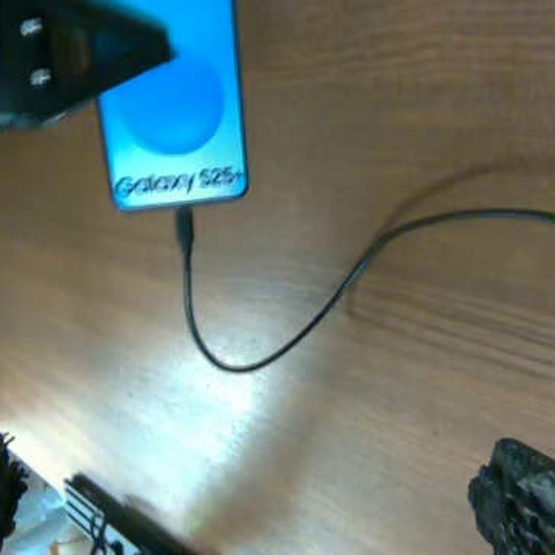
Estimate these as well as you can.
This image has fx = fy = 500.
To face the phone located at x=171, y=110 head-on, the hand should translate 4.3 centimetres to the left and 4.2 centimetres up.
Measured along the approach axis, the fingertips are short of the phone located at x=171, y=110 by 20.2 centimetres.
